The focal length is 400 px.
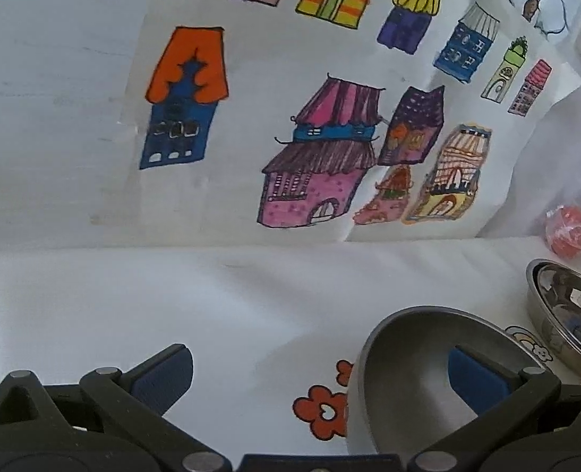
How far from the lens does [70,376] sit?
15.0 centimetres

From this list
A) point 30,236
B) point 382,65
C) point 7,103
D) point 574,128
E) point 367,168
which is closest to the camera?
point 7,103

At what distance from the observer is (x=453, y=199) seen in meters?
0.35

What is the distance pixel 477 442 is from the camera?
5.8 centimetres

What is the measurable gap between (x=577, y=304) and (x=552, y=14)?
0.29 metres

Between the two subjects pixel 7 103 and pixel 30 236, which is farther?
pixel 30 236

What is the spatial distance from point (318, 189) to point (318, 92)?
7.4 centimetres

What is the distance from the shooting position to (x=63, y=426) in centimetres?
6.3

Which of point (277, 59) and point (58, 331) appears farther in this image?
point (277, 59)

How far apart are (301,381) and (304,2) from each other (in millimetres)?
196

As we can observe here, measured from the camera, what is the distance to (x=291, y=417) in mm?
173

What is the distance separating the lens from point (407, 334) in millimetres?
179

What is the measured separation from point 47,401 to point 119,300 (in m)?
0.13

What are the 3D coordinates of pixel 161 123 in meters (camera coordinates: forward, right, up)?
(0.196, -0.068, 0.059)

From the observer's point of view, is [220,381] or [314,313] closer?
[220,381]

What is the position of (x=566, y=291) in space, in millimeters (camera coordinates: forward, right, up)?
(336, 285, -55)

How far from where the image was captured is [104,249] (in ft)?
0.71

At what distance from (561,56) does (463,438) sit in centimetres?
38.8

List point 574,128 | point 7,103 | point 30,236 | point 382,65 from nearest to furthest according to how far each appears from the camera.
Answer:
1. point 7,103
2. point 30,236
3. point 382,65
4. point 574,128

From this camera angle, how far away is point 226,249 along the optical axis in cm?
25.6

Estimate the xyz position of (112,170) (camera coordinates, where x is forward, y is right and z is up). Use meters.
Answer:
(0.198, -0.097, 0.036)

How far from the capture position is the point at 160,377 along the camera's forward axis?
4.18 inches

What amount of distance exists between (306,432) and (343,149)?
17.5cm
